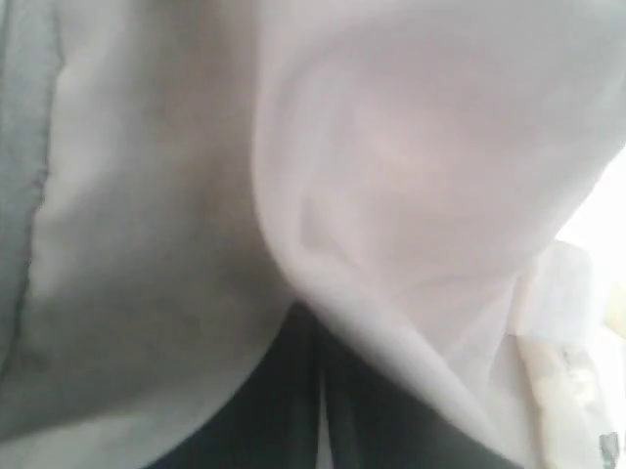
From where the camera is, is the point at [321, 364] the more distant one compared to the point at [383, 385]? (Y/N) Y
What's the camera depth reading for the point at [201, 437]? It's 67mm away.
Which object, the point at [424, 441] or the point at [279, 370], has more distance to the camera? Looks like the point at [279, 370].
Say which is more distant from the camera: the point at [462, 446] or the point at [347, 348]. It's the point at [347, 348].
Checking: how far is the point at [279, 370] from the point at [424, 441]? About 30mm.
